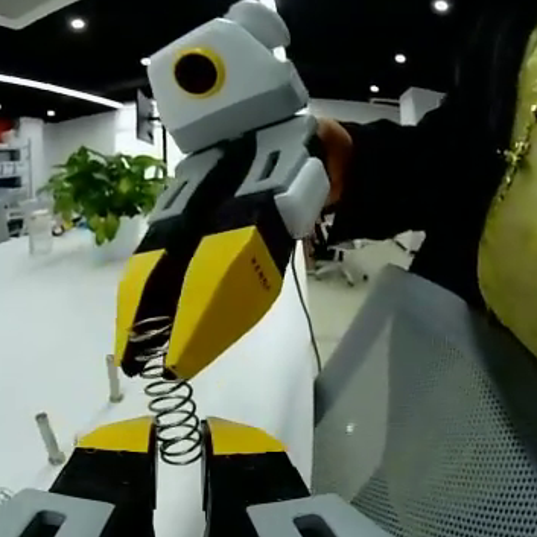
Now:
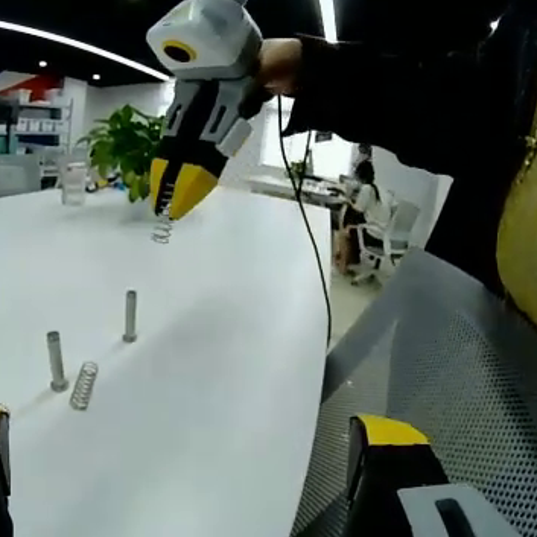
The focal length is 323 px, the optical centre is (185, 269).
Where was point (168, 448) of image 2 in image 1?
[174, 507]
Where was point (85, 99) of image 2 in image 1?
[42, 137]
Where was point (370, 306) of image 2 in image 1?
[352, 324]
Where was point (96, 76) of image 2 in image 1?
[51, 113]
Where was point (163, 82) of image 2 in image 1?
[117, 111]
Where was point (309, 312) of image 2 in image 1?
[293, 338]
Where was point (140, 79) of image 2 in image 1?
[94, 110]
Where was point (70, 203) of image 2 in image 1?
[39, 251]
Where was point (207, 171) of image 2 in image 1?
moved
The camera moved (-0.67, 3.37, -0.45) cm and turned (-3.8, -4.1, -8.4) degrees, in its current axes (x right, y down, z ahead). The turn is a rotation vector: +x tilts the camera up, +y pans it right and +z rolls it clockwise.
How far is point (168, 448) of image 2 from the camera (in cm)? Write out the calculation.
Match in image 1: (174, 507)
Lens distortion: too large to triangulate
Estimated depth ≈ 22.1 cm
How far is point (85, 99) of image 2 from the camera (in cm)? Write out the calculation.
Match in image 1: (42, 137)
Lens distortion: too large to triangulate
Estimated depth ≈ 612.7 cm
